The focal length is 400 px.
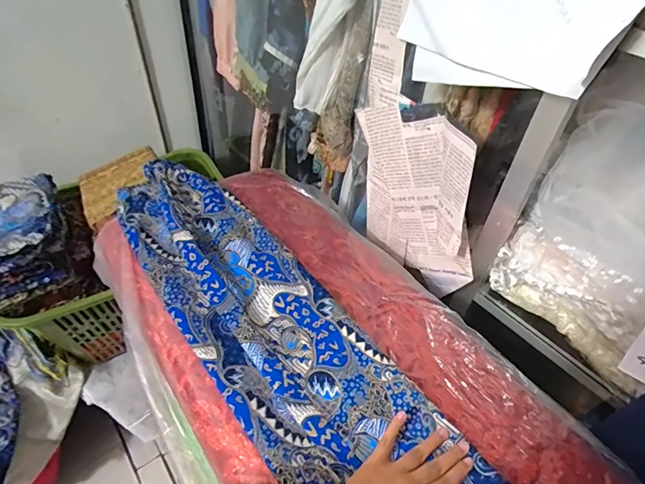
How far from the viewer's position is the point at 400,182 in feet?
2.03

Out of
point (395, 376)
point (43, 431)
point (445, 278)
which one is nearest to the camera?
point (395, 376)

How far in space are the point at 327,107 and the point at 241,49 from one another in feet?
0.92

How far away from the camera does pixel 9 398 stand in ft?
3.13

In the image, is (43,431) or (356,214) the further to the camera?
(43,431)

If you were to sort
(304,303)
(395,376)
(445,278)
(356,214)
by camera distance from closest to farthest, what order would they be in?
(395,376), (304,303), (445,278), (356,214)

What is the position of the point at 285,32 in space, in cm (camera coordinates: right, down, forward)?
(-7.1, -41.7, 80.4)

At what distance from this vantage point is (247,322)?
494 millimetres

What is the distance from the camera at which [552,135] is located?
44.9 cm

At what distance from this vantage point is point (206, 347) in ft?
1.56

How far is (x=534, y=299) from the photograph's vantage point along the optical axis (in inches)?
23.34

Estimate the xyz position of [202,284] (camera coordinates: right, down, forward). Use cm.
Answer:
(-15.4, 5.6, 53.7)

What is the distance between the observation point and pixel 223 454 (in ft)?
1.37

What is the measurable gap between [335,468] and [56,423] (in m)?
0.94

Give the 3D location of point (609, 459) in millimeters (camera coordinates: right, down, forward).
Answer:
(314, 239, 408)

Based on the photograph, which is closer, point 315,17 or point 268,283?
point 268,283

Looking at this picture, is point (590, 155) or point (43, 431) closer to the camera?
point (590, 155)

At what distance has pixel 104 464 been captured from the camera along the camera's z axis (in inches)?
48.87

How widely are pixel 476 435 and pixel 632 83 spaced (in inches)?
18.26

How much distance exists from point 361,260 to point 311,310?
0.433 feet

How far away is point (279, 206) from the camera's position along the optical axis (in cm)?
69.8

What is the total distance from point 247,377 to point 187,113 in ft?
3.17

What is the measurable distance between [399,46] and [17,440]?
3.793 feet
